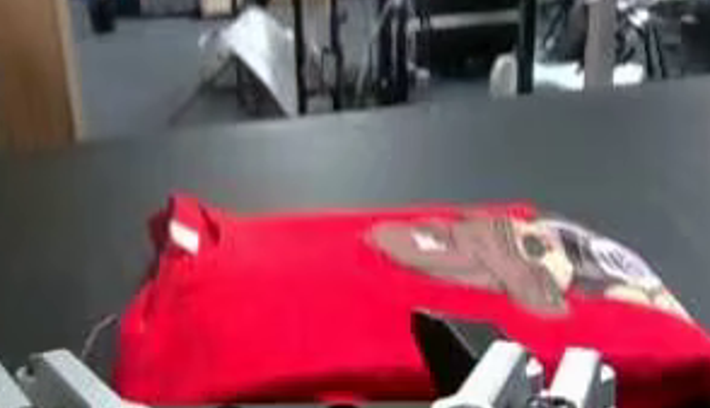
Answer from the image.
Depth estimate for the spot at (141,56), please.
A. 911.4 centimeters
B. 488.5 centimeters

B. 488.5 centimeters

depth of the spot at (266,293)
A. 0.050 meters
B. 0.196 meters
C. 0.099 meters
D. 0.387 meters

D. 0.387 meters

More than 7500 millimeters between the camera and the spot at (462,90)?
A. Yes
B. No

B. No

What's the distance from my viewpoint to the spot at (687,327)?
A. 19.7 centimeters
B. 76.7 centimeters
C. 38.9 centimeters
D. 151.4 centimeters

C. 38.9 centimeters

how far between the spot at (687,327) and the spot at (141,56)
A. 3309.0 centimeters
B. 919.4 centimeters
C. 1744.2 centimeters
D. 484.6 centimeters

D. 484.6 centimeters

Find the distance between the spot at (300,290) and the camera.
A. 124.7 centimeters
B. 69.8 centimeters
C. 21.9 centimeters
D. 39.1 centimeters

D. 39.1 centimeters

